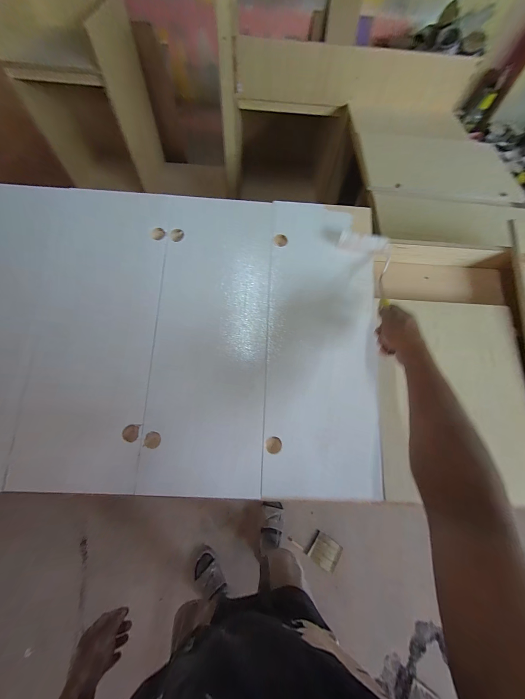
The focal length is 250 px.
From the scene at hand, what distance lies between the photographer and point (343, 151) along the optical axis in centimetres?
159.8

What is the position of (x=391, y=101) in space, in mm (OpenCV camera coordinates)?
(715, -1371, 1368)

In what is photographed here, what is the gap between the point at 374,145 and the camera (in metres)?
1.568

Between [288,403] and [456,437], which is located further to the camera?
[288,403]

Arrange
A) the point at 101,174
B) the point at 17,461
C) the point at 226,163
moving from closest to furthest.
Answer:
the point at 17,461, the point at 226,163, the point at 101,174

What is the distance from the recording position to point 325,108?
58.89 inches

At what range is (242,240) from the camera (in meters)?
0.593

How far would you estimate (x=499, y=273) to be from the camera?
65.6 centimetres

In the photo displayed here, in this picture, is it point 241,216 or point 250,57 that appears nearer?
point 241,216

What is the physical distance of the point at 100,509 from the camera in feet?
3.991

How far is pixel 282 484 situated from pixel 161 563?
3.342 feet

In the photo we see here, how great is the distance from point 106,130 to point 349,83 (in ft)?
5.499

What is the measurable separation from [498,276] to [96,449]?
3.759 feet

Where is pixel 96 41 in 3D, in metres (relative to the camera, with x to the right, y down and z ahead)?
(-0.814, -1.512, 1.213)

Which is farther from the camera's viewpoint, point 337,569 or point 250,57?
point 250,57

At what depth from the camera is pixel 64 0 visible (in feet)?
4.172

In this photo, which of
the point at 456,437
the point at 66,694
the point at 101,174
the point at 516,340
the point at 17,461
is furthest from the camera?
the point at 101,174

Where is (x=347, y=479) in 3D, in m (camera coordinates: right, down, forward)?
(0.173, 0.262, 0.500)

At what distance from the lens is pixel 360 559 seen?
3.709 feet

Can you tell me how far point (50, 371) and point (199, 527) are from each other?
1.012 m

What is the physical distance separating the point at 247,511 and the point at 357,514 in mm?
536

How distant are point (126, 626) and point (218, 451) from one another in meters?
0.427

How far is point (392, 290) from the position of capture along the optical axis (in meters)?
0.825
